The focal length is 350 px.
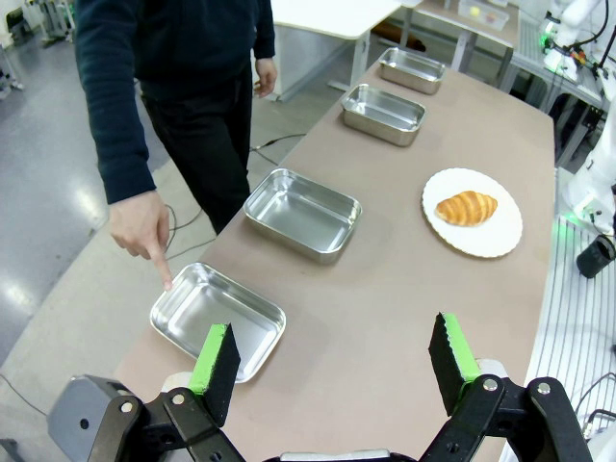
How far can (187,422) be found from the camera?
8.1 centimetres

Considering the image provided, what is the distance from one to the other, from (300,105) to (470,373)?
2.364 metres

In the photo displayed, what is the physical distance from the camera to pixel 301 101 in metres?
2.291

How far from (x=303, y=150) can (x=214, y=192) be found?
1.225 ft

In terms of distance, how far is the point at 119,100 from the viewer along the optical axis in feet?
1.330

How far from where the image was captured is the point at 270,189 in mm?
638

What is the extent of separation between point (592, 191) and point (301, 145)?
840mm

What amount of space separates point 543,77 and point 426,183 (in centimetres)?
120.0

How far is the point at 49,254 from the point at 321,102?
1.987 metres

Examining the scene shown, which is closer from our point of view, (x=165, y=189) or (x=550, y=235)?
(x=550, y=235)

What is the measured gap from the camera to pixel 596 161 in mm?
728

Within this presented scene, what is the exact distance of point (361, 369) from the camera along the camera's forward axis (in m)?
0.494

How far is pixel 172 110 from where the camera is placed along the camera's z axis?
0.727 m

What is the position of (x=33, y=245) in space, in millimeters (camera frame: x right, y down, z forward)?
(-1624, 57, 1611)

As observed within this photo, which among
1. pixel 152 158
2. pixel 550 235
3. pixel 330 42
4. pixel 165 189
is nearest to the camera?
pixel 550 235

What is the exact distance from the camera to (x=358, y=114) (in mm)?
749

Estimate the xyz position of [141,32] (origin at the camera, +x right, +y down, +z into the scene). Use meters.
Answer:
(-0.305, -0.374, 0.513)

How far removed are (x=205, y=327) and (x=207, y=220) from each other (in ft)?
4.228

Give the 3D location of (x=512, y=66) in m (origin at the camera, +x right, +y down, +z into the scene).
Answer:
(1.042, -0.864, 1.420)

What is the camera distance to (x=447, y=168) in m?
0.732

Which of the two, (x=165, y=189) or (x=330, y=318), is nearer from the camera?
(x=330, y=318)

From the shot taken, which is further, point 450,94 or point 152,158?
point 152,158

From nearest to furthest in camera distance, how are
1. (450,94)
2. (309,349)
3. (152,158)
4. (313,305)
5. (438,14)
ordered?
(309,349) → (313,305) → (450,94) → (438,14) → (152,158)
